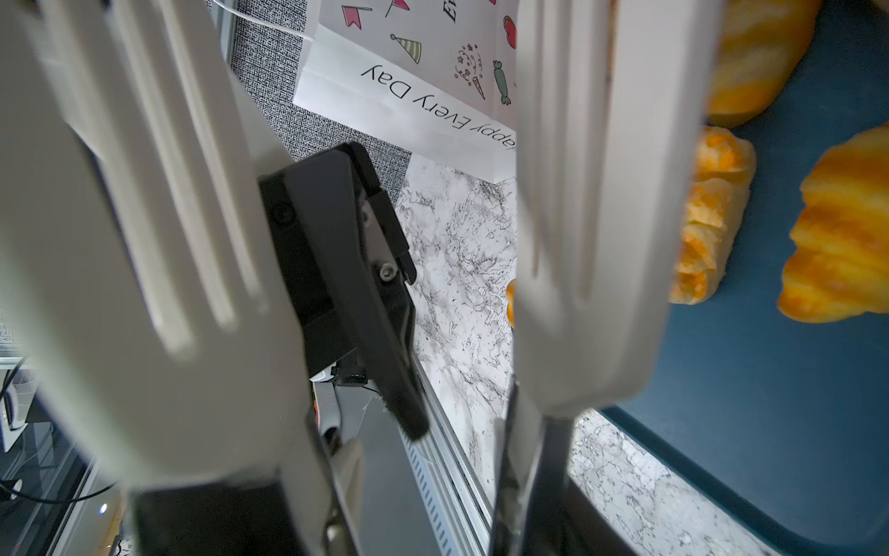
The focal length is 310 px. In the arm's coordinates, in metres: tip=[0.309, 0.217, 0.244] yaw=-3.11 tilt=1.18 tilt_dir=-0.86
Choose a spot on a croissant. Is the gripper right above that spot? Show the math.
Croissant: pixel (723, 153)
Spot straight below the gripper: (707, 408)
Error right in the picture: about 0.055 m
Error up in the picture: about 0.141 m
Picture right, in the arm's axes = (cos(yaw), sin(yaw)) = (cos(-3.11), sin(-3.11)) = (-1.000, -0.032)
Picture up, in the arm's axes = (-sin(yaw), cos(yaw)) = (0.032, -1.000)
Move = error right * picture right + error up * picture up = 0.055 * (-1.000, -0.032) + 0.141 * (0.032, -1.000) = (-0.050, -0.143) m
Target = tip + move = (0.309, 0.217) + (-0.050, -0.143) = (0.259, 0.074) m
Length of the move = sqrt((-0.050)^2 + (-0.143)^2) = 0.151 m
Lined up (within 0.02 m)? 0.151 >= 0.02, so no
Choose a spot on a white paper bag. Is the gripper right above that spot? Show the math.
White paper bag: pixel (405, 66)
Spot straight below the gripper: (707, 408)
Error right in the picture: about -0.076 m
Error up in the picture: about 0.242 m
Picture right, in the arm's axes = (cos(yaw), sin(yaw)) = (cos(-3.11), sin(-3.11)) = (-1.000, -0.032)
Picture up, in the arm's axes = (-sin(yaw), cos(yaw)) = (0.032, -1.000)
Move = error right * picture right + error up * picture up = -0.076 * (-1.000, -0.032) + 0.242 * (0.032, -1.000) = (0.084, -0.240) m
Target = tip + move = (0.309, 0.217) + (0.084, -0.240) = (0.393, -0.023) m
Length of the move = sqrt(0.084^2 + (-0.240)^2) = 0.254 m
Lined up (within 0.02 m)? 0.254 >= 0.02, so no
